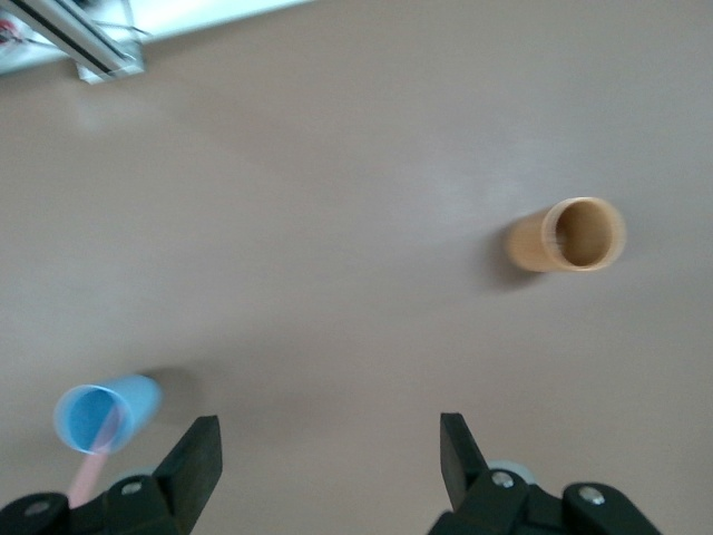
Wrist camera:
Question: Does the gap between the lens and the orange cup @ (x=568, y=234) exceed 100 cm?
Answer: no

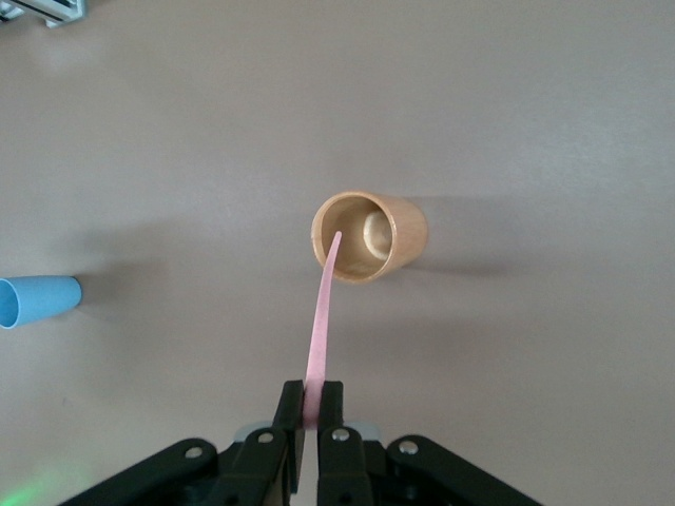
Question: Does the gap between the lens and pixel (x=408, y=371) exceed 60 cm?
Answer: no

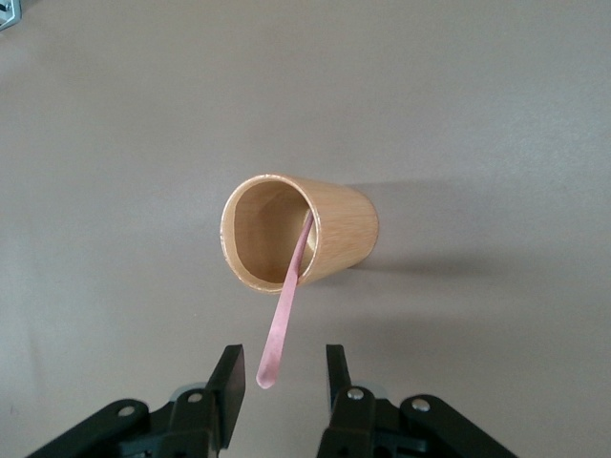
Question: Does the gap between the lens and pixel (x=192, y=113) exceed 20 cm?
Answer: yes

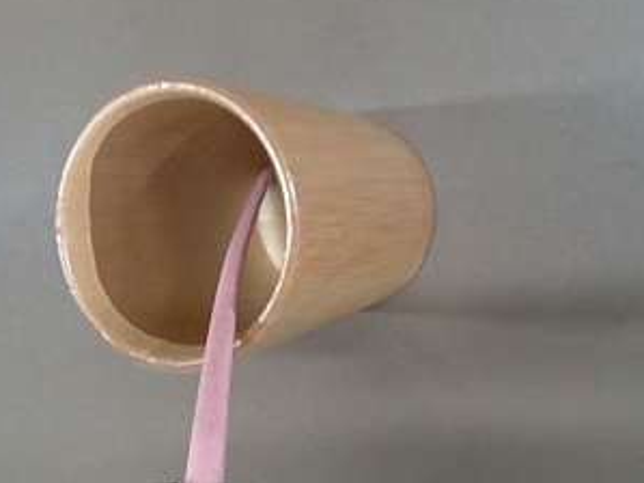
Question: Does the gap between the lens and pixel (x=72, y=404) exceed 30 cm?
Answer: yes

